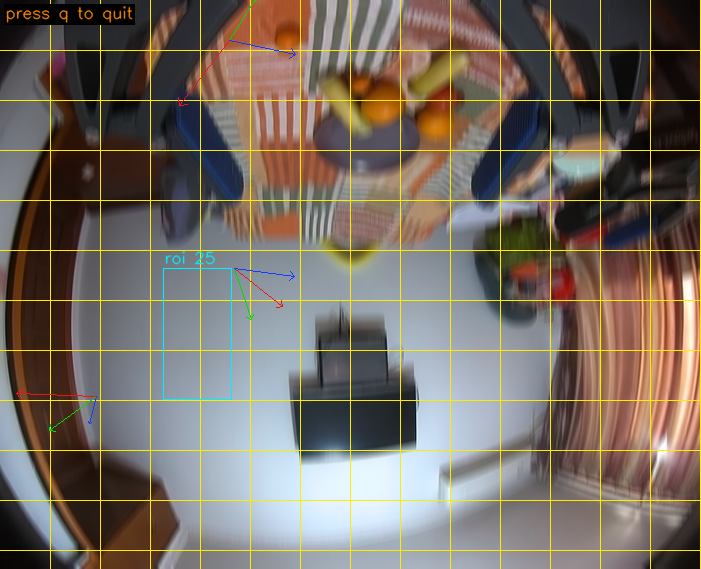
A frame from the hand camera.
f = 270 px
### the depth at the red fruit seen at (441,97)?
Roughly 0.32 meters.

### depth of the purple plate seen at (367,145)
Roughly 0.48 meters.

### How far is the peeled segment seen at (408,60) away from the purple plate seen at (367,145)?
Roughly 0.22 meters.

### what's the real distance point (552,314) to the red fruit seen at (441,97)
Roughly 2.13 meters.

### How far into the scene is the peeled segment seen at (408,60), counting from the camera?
Roughly 0.27 meters.

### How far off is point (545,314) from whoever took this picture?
Roughly 1.79 meters.

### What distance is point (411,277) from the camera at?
Roughly 1.72 meters.

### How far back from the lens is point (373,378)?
Roughly 1.48 meters.

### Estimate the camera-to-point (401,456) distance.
Roughly 1.49 meters.

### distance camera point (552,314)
Roughly 1.77 meters.

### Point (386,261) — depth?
Roughly 1.70 meters.

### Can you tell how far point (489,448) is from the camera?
Roughly 1.62 meters.

